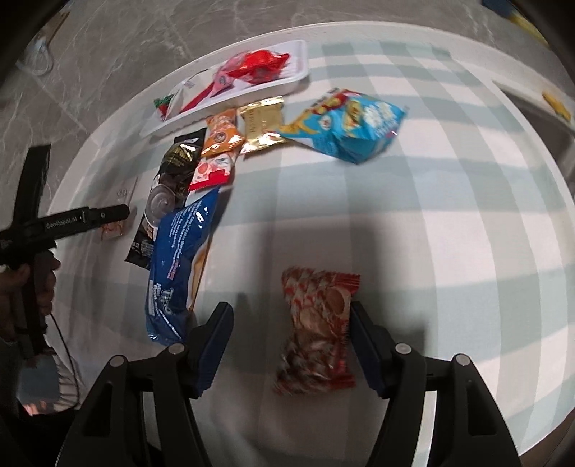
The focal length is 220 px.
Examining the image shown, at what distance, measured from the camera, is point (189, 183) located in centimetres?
19.1

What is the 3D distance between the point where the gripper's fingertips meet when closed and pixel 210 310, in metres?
0.065

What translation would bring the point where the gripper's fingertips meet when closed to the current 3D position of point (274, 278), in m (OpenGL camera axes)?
(-0.010, 0.015, -0.021)

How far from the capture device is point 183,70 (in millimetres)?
315

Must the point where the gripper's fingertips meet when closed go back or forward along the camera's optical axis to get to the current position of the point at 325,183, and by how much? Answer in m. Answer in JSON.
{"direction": "forward", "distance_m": 0.037}

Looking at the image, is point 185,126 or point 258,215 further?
point 185,126

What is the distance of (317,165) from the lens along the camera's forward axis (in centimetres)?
17.5

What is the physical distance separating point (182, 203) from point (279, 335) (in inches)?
5.71

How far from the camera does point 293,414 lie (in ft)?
0.369

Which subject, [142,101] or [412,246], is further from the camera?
[142,101]

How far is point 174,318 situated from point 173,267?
0.117 feet

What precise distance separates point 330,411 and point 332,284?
0.272 feet

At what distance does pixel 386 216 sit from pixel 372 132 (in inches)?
2.32

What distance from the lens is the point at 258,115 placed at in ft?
0.674

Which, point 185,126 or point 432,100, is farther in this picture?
point 185,126

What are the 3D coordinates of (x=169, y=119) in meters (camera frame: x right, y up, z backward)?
(-0.169, 0.182, -0.245)

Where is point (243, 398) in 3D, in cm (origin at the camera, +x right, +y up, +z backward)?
(-3.1, -10.4, -12.4)

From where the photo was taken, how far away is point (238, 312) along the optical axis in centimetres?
14.8

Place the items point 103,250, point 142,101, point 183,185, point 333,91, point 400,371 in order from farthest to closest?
point 142,101 > point 103,250 > point 183,185 > point 333,91 > point 400,371

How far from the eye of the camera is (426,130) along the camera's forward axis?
160 mm

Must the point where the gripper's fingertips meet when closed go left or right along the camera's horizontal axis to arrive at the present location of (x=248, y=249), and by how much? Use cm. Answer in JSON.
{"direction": "left", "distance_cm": 3.0}

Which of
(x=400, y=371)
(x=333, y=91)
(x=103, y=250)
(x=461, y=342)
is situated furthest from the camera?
(x=103, y=250)

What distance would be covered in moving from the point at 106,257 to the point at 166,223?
17.1cm

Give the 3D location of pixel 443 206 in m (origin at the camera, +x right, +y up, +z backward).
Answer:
(0.115, 0.030, -0.133)

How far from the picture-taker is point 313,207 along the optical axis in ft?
0.529

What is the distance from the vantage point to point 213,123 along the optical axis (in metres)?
0.216

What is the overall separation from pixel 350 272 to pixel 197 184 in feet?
0.499
